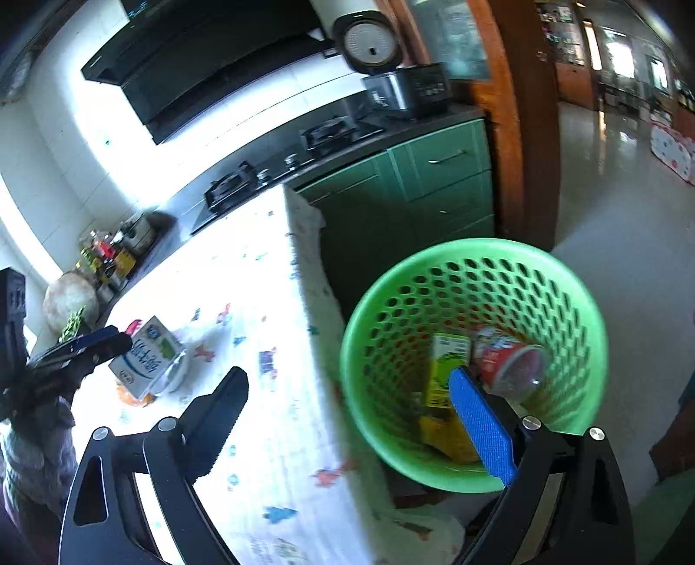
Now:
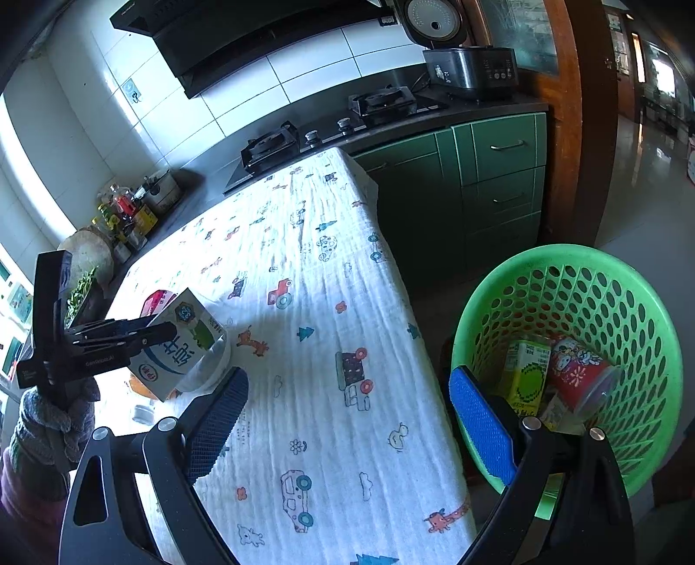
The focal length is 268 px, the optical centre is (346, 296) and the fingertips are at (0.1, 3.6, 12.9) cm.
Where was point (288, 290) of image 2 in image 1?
[230, 310]
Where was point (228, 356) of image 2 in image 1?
[187, 365]
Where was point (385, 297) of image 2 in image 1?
[296, 307]
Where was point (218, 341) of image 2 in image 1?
[181, 355]
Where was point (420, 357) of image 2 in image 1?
[315, 349]
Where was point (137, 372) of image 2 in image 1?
[118, 376]
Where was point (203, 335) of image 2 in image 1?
[168, 349]
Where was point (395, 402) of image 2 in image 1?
[293, 383]
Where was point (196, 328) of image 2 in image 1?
[162, 344]
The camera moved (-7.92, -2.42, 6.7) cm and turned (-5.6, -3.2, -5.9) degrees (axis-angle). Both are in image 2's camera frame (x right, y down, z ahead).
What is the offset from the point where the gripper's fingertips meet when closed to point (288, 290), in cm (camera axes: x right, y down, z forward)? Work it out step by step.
Same point in image 1: (230, 310)
Lens distortion: too large to triangulate
Estimated depth ~ 30.4 cm
Right of the camera = (x - centre x) * depth / focal length = (288 - 346) * 30.4 / 268 = -6.6 cm
Down from the camera = (y - centre y) * depth / focal length = (290 - 296) * 30.4 / 268 = -0.7 cm
Offset = (right, down, depth) - fingertips = (-6.6, -0.7, 30.4) - (0.1, 3.6, 12.9) = (-6.7, -4.3, 17.5) cm
Would closing now pinch that exact spot? no
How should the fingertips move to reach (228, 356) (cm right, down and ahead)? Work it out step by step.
Same point in image 1: (187, 365)
Lens distortion: too large to triangulate
Estimated depth ~ 26.6 cm
Right of the camera ~ -12.8 cm
Down from the camera ~ 6.5 cm
Offset = (right, down, depth) - fingertips = (-12.8, 6.5, 26.6) - (0.1, 3.6, 12.9) = (-12.9, 2.9, 13.7) cm
Would closing now pinch that exact spot? no
